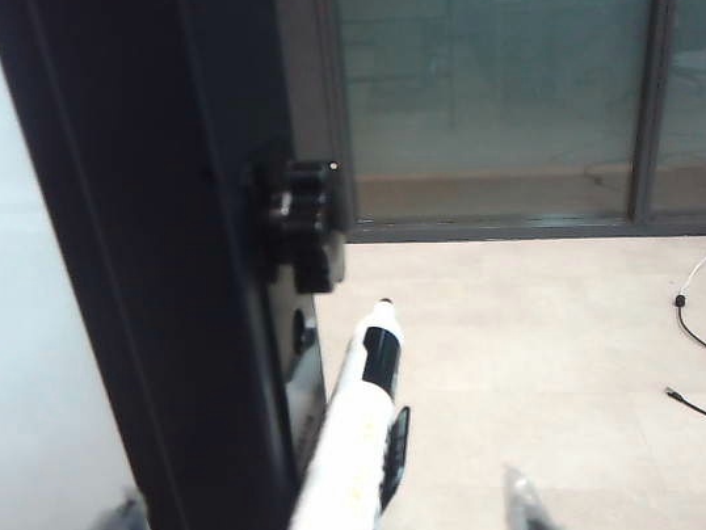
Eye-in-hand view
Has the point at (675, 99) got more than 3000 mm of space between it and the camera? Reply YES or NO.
NO
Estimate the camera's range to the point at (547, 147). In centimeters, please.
~213.5 cm
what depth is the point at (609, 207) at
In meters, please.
~2.198 m
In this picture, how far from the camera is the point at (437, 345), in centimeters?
~166.5 cm
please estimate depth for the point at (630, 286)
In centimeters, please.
~187.5 cm
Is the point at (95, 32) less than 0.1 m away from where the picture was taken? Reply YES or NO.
YES
